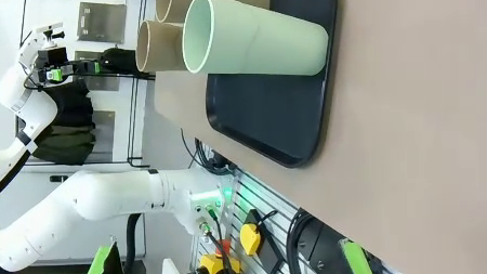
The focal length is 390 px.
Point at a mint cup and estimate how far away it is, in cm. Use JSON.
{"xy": [232, 36], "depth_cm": 38.2}
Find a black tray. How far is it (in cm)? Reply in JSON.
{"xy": [273, 114], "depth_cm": 56.5}
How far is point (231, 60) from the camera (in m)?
0.401
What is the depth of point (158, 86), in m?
1.105
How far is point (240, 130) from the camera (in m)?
0.656
